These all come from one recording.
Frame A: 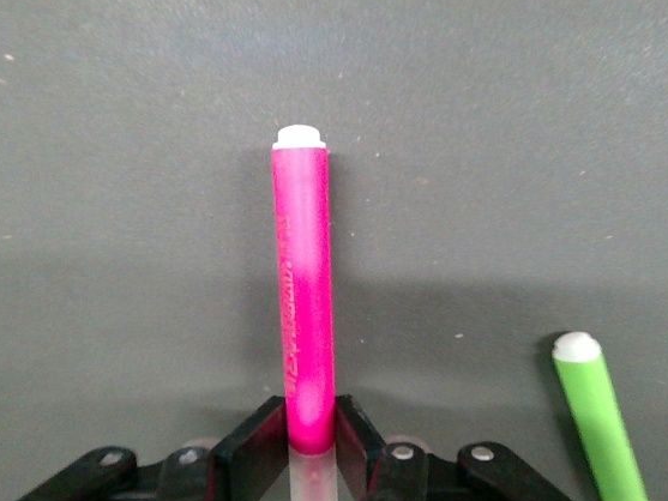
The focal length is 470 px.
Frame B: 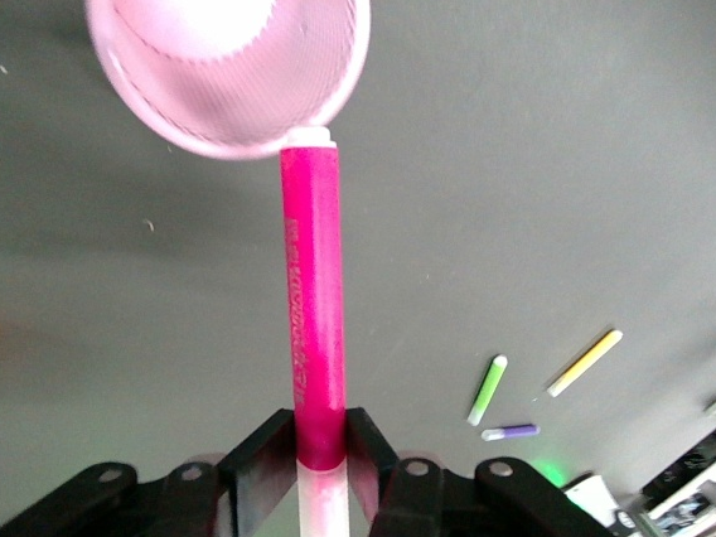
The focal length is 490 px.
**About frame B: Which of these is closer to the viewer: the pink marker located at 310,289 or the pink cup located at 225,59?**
The pink marker.

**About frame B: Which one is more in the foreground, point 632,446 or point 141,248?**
Point 141,248.

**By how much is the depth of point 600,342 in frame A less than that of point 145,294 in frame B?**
15.6 cm.

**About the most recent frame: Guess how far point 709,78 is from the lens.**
Approx. 42.8 cm.

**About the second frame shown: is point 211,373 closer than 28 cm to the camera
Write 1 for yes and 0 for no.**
0

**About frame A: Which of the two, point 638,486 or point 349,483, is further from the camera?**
Point 638,486.

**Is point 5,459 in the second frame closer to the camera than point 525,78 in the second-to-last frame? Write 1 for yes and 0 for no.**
0

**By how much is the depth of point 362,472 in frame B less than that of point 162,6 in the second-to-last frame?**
3.0 cm.

